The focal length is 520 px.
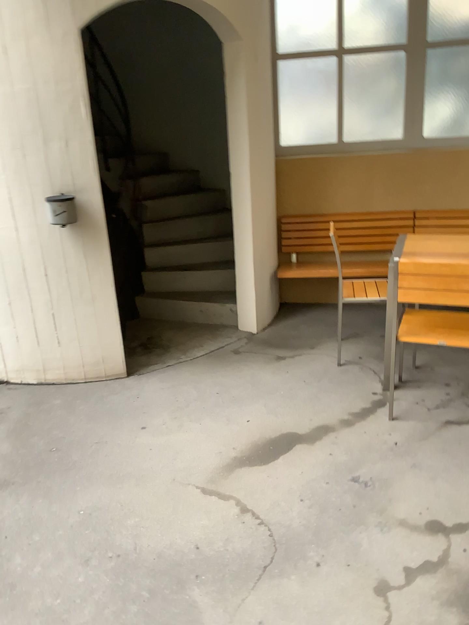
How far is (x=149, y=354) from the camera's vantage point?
12.0ft

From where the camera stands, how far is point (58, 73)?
2725mm

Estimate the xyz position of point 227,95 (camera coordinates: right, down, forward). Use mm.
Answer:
(-42, -1398, 3445)

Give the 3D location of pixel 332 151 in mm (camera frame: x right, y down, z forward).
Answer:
(801, -1252, 4207)

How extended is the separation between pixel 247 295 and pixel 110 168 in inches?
61.5

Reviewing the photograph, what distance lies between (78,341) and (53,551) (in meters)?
1.49

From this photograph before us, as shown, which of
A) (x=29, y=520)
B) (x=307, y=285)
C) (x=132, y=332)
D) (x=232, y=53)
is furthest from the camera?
(x=307, y=285)

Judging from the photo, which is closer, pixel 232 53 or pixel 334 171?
pixel 232 53

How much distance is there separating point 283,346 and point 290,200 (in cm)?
137

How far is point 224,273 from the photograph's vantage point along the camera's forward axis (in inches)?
176

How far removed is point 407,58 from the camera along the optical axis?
3.97 metres

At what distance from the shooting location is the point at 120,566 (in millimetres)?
1805

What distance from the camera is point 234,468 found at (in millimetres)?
2309

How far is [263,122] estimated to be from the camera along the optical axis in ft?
13.2

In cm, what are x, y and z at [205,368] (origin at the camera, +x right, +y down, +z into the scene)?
(-18, 41, 334)

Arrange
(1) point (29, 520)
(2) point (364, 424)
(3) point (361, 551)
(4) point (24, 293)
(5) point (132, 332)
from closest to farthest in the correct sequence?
(3) point (361, 551) → (1) point (29, 520) → (2) point (364, 424) → (4) point (24, 293) → (5) point (132, 332)

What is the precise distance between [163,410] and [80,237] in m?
1.10

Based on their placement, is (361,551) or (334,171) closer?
(361,551)

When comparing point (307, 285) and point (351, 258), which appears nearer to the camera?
point (351, 258)

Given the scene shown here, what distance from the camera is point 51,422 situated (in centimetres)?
279

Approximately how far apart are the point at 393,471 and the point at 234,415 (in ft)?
2.88

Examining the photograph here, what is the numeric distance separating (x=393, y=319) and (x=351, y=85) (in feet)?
7.53

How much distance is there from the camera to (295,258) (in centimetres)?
432
